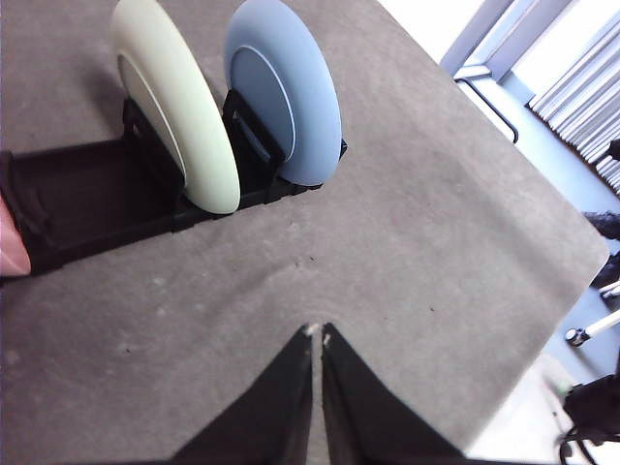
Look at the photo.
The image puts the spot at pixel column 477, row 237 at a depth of 681 mm.
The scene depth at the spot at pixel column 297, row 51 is 380 mm.
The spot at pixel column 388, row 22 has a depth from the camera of 1010 mm.
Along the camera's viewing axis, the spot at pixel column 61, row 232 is 389 mm out.
